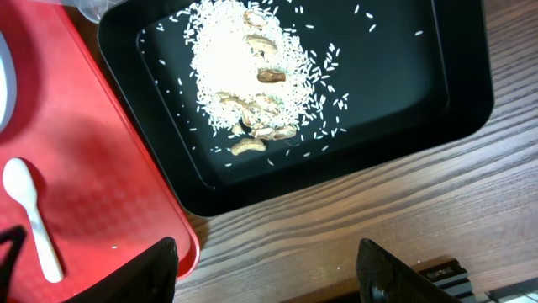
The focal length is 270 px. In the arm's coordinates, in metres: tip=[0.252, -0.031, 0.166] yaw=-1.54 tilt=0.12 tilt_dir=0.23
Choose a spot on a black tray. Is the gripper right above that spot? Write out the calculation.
Black tray: pixel (414, 78)
Where the gripper would land: (272, 133)
Gap right in the picture ≈ 0.124 m
Gap up in the picture ≈ 0.051 m
Picture right, in the arm's axes = (cos(yaw), sin(yaw)) = (cos(-1.54), sin(-1.54)) = (0.031, -1.000)
Picture up, in the arm's axes = (-sin(yaw), cos(yaw)) = (1.000, 0.031)
Move = gap right × picture right + gap up × picture up = 0.124 × (0.031, -1.000) + 0.051 × (1.000, 0.031) = (0.055, -0.122) m
Goal = tip + move = (0.252, -0.031) + (0.055, -0.122) = (0.307, -0.153) m
Distance to move = √(0.055² + (-0.122)²) = 0.134 m
Lined up (within 0.02 m)? 0.134 ≥ 0.02, so no
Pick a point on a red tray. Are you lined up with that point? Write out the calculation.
Red tray: pixel (111, 210)
Where the gripper would land: (272, 133)
Gap right in the picture ≈ -0.176 m
Gap up in the picture ≈ -0.092 m
Picture right, in the arm's axes = (cos(yaw), sin(yaw)) = (cos(-1.54), sin(-1.54)) = (0.031, -1.000)
Picture up, in the arm's axes = (-sin(yaw), cos(yaw)) = (1.000, 0.031)
Move = gap right × picture right + gap up × picture up = -0.176 × (0.031, -1.000) + (-0.092) × (1.000, 0.031) = (-0.097, 0.173) m
Goal = tip + move = (0.252, -0.031) + (-0.097, 0.173) = (0.155, 0.142) m
Distance to move = √((-0.097)² + 0.173²) = 0.198 m
Lined up (within 0.02 m)? 0.198 ≥ 0.02, so no
